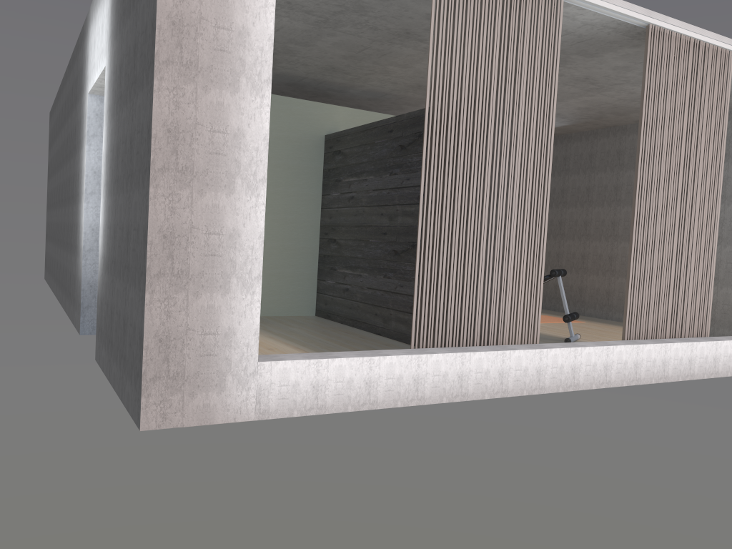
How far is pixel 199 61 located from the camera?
3.04m

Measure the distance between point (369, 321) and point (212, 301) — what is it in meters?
3.42

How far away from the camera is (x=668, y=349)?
4977 millimetres

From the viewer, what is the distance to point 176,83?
2996 mm

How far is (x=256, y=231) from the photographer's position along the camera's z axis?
3.24m

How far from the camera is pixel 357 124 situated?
7.68 m

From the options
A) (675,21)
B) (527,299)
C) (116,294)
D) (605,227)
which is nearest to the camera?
(116,294)

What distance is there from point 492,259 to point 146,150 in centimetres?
233

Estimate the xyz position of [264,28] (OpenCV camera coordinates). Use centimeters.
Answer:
(-51, -124, 319)

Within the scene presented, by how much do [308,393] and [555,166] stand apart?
7724mm

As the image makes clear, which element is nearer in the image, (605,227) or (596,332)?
(596,332)

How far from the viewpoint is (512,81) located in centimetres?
428

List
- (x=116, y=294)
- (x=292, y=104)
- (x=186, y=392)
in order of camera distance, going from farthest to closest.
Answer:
(x=292, y=104) > (x=116, y=294) > (x=186, y=392)

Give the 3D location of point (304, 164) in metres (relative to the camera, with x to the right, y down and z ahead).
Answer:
(-0.72, -1.29, 7.38)

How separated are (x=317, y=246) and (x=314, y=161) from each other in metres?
1.00

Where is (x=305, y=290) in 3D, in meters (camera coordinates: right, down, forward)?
(-0.72, 0.19, 7.51)

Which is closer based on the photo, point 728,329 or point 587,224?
point 728,329

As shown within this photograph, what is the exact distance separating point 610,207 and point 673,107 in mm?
4127

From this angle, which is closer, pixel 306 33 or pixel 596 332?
pixel 306 33

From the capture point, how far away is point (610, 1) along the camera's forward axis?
4.64 meters

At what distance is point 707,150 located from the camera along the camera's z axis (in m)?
5.37

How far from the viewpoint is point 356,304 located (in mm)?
6715

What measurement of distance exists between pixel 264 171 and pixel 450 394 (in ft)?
5.88
